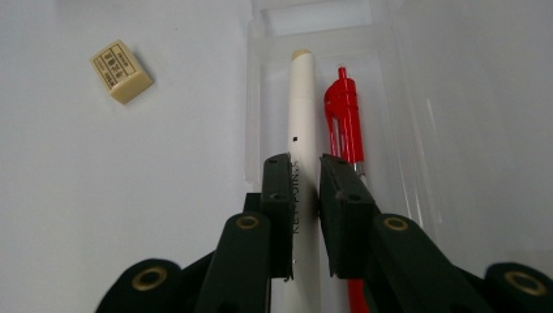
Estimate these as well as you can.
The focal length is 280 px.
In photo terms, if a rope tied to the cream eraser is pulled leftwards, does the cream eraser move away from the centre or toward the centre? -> away from the centre
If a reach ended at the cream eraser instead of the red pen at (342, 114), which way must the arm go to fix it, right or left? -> right
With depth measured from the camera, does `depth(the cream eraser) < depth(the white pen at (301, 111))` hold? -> no
